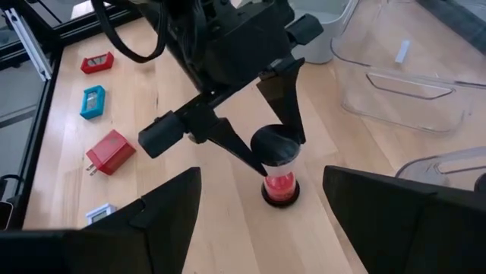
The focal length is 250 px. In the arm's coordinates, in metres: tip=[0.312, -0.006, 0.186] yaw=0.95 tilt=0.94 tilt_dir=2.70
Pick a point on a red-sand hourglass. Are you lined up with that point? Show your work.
Red-sand hourglass: pixel (276, 145)
Where the gripper would land, going straight down: (293, 246)
Offset right in the picture ~ -0.003 m
Offset up in the picture ~ 0.071 m
Picture right, in the arm's axes = (cos(yaw), sin(yaw)) = (cos(0.95), sin(0.95)) = (0.582, 0.813)
Picture up, in the arm's axes = (-sin(yaw), cos(yaw)) = (-0.813, 0.582)
Move = offset right * picture right + offset up * picture up = -0.003 * (0.582, 0.813) + 0.071 * (-0.813, 0.582) = (-0.059, 0.039) m
Goal = tip + move = (0.312, -0.006) + (-0.059, 0.039) = (0.253, 0.033) m
Length of the move = sqrt((-0.059)**2 + 0.039**2) = 0.071 m
Lined up (within 0.02 m)? 0.071 >= 0.02, so no
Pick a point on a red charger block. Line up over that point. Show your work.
Red charger block: pixel (112, 151)
Where the gripper would land, going straight down: (293, 246)
Offset right in the picture ~ -0.252 m
Offset up in the picture ~ 0.134 m
Picture right, in the arm's axes = (cos(yaw), sin(yaw)) = (cos(0.95), sin(0.95)) = (0.582, 0.813)
Picture up, in the arm's axes = (-sin(yaw), cos(yaw)) = (-0.813, 0.582)
Move = offset right * picture right + offset up * picture up = -0.252 * (0.582, 0.813) + 0.134 * (-0.813, 0.582) = (-0.256, -0.127) m
Goal = tip + move = (0.312, -0.006) + (-0.256, -0.127) = (0.056, -0.133) m
Length of the move = sqrt((-0.256)**2 + (-0.127)**2) = 0.286 m
Already lined up (within 0.02 m)? 0.286 >= 0.02, so no
